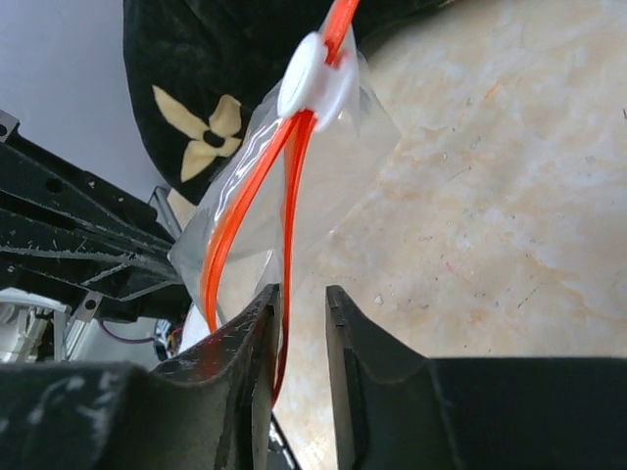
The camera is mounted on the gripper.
> Would you say the spot at (263, 346) is behind the spot at (503, 90), depth-wise, from the camera's view? True or false?
False.
> How far does the camera sit from the spot at (40, 28)?
The camera is separated from the spot at (40, 28) by 565 millimetres.
> depth from camera for the spot at (598, 256)
The spot at (598, 256) lies at roughly 221 millimetres from the camera.
> Does the spot at (389, 253) or the spot at (101, 395) sit farther from the camera?
Between the spot at (101, 395) and the spot at (389, 253), the one that lies farther from the camera is the spot at (389, 253).
